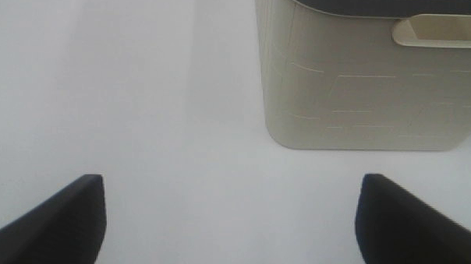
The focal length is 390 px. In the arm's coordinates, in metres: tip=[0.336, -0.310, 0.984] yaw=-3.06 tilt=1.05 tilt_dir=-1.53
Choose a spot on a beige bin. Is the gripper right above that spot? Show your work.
Beige bin: at (369, 21)
Going straight down, the gripper lands: below the picture
Error right in the picture: about 0.099 m
Error up in the picture: about 0.153 m
Picture right, in the arm's axes = (cos(yaw), sin(yaw)) = (cos(-3.06), sin(-3.06)) = (-0.997, -0.082)
Picture up, in the arm's axes = (-sin(yaw), cos(yaw)) = (0.082, -0.997)
Move = error right * picture right + error up * picture up = 0.099 * (-0.997, -0.082) + 0.153 * (0.082, -0.997) = (-0.086, -0.161) m
Target = tip + move = (0.336, -0.310) + (-0.086, -0.161) = (0.250, -0.471) m
Distance to move = sqrt((-0.086)^2 + (-0.161)^2) = 0.183 m
Lined up (within 0.02 m)? 0.183 >= 0.02, so no
